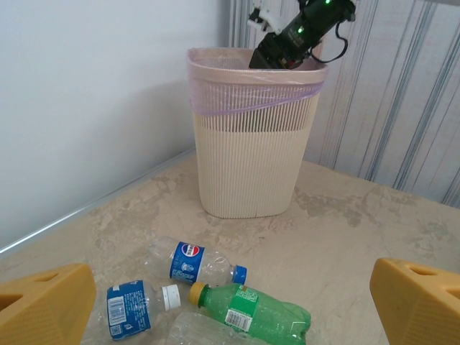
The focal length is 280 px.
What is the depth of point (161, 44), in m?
0.719
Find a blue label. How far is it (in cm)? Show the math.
Position in the image: (126, 303)
Endpoints: (107, 312), (146, 307)
Size in pixels = sqrt((146 - 107)^2 + (312 - 307)^2) = 39 px
True size: about 4.6 cm
Distance from the camera = focal length * true size / size in pixels = 280 * 4.6 / 39 = 33.0 cm
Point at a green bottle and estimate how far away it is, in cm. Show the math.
Position in the image: (275, 321)
Endpoints: (190, 290), (305, 332)
Size in pixels = sqrt((305 - 190)^2 + (332 - 290)^2) = 122 px
True size: about 15.6 cm
Distance from the camera = focal length * true size / size in pixels = 280 * 15.6 / 122 = 35.8 cm
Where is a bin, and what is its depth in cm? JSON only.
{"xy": [254, 114], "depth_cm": 45.5}
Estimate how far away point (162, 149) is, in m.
0.845
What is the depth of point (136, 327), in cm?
34.1
